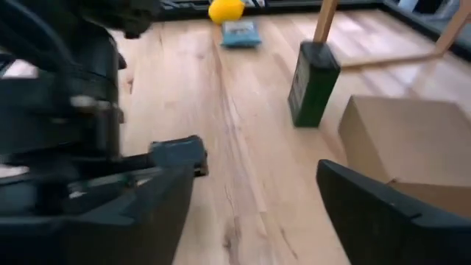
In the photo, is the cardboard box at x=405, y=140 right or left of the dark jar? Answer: right
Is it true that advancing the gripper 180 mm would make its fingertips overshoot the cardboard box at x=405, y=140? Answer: yes
